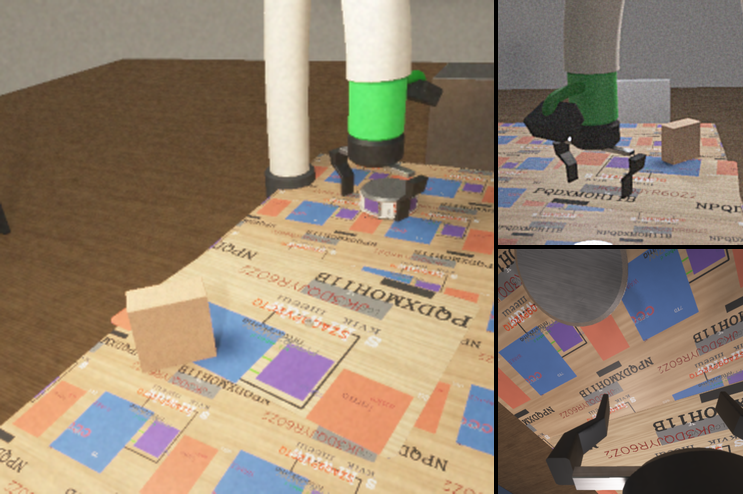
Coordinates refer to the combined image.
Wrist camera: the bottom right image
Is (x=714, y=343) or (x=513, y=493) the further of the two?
(x=513, y=493)

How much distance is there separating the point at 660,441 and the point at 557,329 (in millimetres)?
217

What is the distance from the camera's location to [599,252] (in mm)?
114

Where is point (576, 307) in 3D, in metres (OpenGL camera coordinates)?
(-0.036, 0.052, -0.132)

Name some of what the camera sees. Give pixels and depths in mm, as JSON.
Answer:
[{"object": "can", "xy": [574, 282], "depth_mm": 123}]

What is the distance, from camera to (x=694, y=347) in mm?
178

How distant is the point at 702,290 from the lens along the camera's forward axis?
152mm

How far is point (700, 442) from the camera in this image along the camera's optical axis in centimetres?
24.9

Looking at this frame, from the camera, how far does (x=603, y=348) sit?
0.18 meters

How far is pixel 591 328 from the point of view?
0.570 feet

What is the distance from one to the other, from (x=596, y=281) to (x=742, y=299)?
14.0cm

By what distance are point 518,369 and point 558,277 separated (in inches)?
5.24

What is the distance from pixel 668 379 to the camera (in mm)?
199

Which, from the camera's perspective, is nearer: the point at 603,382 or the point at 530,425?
the point at 603,382

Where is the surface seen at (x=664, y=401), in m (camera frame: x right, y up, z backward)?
(0.060, -0.041, -0.215)

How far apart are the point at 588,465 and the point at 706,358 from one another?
0.26m

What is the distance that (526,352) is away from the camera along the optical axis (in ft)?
0.62
